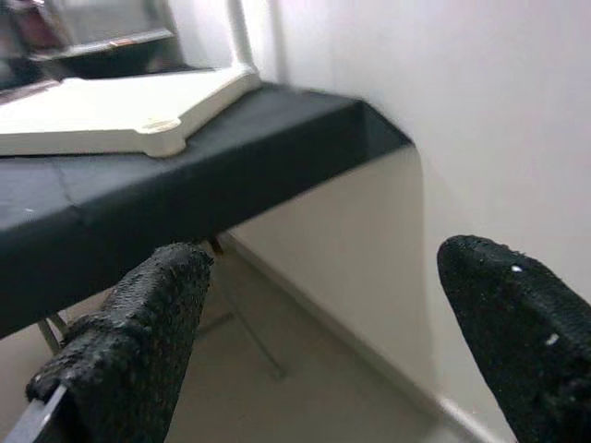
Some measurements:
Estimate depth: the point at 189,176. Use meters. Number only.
0.432

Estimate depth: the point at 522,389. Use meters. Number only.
0.069

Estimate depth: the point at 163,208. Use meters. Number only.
0.418

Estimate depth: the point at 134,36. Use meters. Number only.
1.032

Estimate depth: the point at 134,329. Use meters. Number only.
0.062

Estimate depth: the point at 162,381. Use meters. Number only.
0.070

